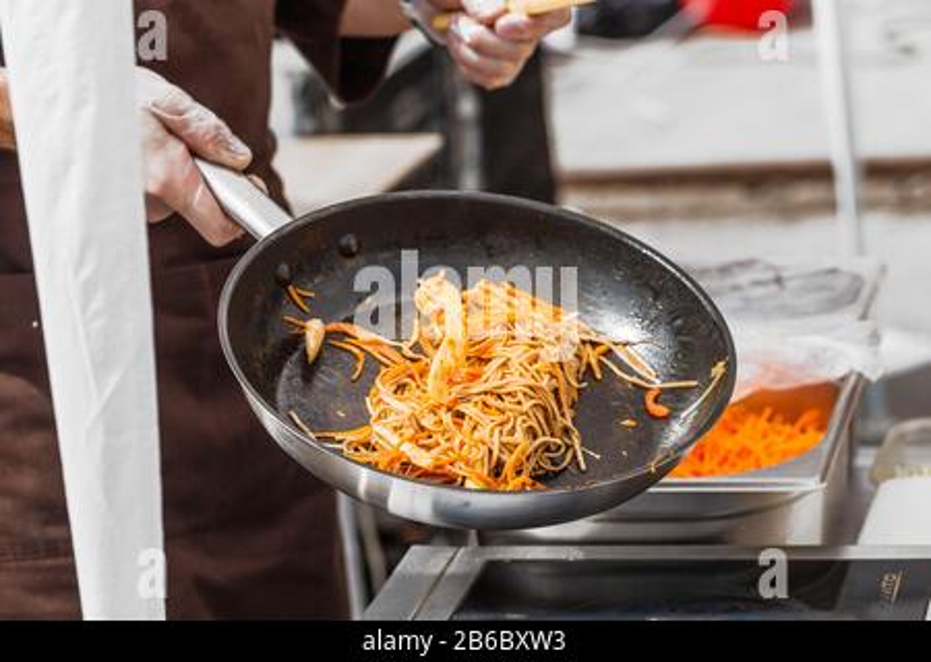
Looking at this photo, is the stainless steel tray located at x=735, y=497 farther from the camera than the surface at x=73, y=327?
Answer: Yes.
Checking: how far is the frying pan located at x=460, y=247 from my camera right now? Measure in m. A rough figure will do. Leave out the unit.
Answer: 1.48
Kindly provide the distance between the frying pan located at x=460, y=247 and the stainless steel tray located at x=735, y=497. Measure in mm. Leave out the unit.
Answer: 234
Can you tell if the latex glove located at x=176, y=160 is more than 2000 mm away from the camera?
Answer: No.
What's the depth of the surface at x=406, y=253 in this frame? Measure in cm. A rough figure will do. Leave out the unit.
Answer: 148
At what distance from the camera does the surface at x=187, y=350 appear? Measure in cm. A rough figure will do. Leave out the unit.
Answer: 163
